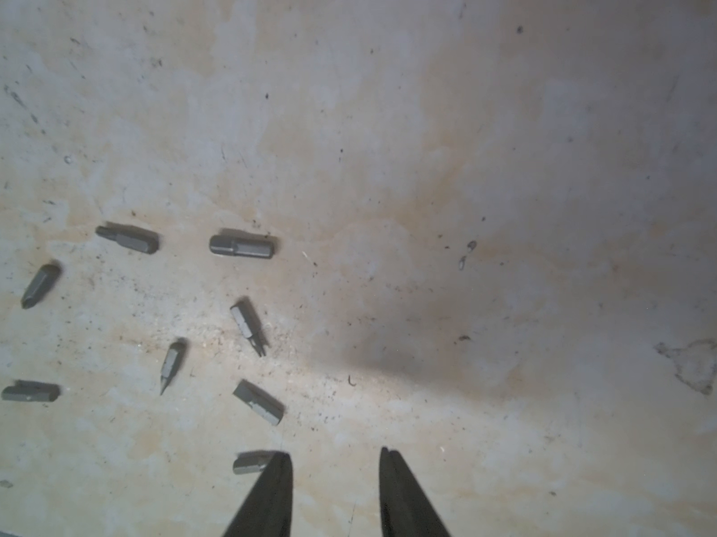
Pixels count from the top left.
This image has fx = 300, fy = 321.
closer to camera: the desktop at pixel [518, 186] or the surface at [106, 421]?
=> The desktop at pixel [518, 186]
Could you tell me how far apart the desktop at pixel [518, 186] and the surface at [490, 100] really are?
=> 3.0 centimeters
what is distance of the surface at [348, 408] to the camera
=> 13.6 centimeters
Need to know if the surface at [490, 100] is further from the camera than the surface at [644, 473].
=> No
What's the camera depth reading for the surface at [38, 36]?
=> 10.9 centimeters
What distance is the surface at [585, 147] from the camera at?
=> 11.6 centimeters
